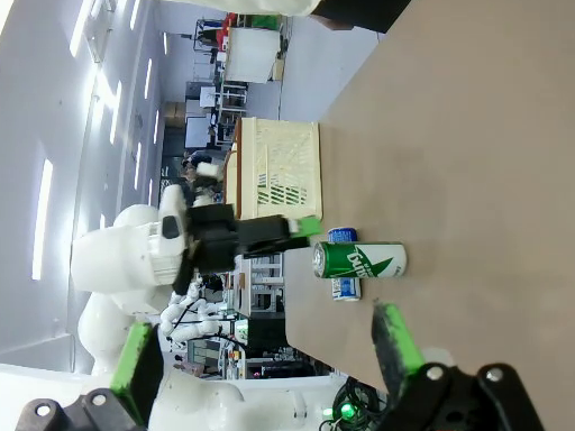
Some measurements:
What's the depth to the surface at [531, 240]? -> 34.6 cm.
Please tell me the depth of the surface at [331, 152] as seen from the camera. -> 92.6 cm.
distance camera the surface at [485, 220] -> 41.7 cm.
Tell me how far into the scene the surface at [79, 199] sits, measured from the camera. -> 357.6 cm.
